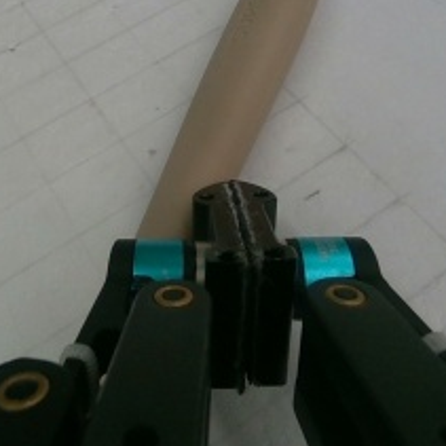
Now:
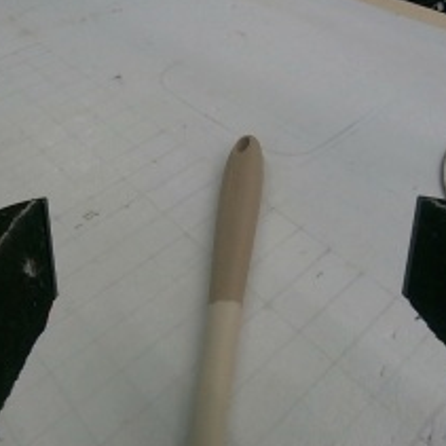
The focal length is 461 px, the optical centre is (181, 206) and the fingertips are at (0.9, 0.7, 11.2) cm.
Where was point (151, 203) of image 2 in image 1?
[50, 46]
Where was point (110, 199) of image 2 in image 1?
out of view
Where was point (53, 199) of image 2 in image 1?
out of view
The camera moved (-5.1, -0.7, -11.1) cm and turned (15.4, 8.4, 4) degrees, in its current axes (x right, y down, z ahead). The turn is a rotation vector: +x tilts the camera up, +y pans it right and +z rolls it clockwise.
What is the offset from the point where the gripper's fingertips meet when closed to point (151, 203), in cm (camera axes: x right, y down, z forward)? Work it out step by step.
Match in image 1: (50, 46)
Lens distortion: small
Corrected for the turn = (50, 46) rotated by (-15.4, -8.4, -4) degrees = (-25, 183)
Shift in x = -25 - 151 = -176 px
Pixels from centre = -25 - 181 = -206 px
Depth = (focal length · move right - pixels from centre · move ahead) / shift = (461 · (-5.1) - (-206) · (-11.1)) / (-176) = (-2351.1 - 2286.6) / (-176) = -4637.7 / (-176) = 26.4 cm
Right of the camera = (x - centre x) · depth / focal length = (151 - 181) · 26.4 / 461 = -1.7 cm
Down from the camera = (y - centre y) · depth / focal length = (203 - 206) · 26.4 / 461 = -0.2 cm
Offset = (right, down, depth) - fingertips = (-1.7, -0.2, 26.4) - (0.9, 0.7, 11.2) = (-2.6, -0.9, 15.2) cm
Would the fingertips close on that exact spot? no
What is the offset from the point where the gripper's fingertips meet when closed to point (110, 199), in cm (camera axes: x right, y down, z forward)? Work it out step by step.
Match in image 1: out of view, so can't triangulate
Estimated depth ≈ 26.9 cm
Right of the camera = (x - centre x) · depth / focal length = (110 - 181) · 26.9 / 461 = -4.1 cm
Down from the camera = (y - centre y) · depth / focal length = (199 - 206) · 26.9 / 461 = -0.4 cm
Offset = (right, down, depth) - fingertips = (-4.1, -0.4, 26.9) - (0.9, 0.7, 11.2) = (-5.0, -1.1, 15.7) cm
Would the fingertips close on that exact spot? no
